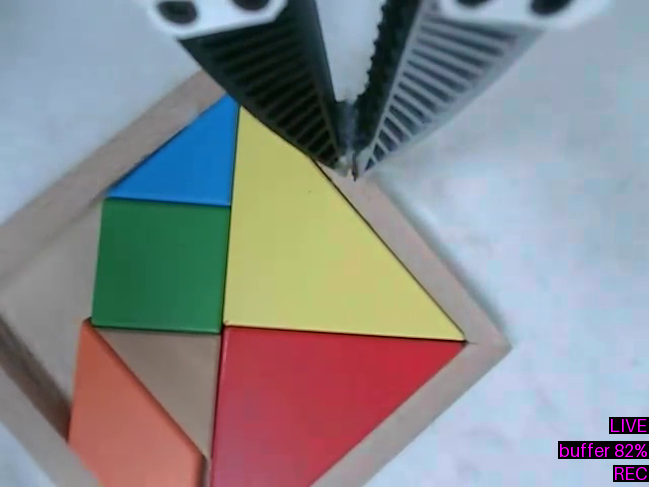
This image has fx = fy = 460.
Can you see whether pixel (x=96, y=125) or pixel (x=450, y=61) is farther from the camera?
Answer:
Pixel (x=96, y=125).
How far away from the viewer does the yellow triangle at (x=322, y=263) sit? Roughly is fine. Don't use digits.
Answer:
Twelve centimetres.
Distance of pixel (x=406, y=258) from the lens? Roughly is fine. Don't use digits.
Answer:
Twelve centimetres.
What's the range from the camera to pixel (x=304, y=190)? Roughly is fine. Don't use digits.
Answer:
Twelve centimetres.
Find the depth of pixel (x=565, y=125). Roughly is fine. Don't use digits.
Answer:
Fourteen centimetres.
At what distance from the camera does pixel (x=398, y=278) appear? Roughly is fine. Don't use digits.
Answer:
Twelve centimetres.
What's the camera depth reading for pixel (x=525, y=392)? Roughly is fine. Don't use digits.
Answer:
Thirteen centimetres.
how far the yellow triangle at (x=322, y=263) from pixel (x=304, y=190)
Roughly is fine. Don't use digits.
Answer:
Two centimetres.
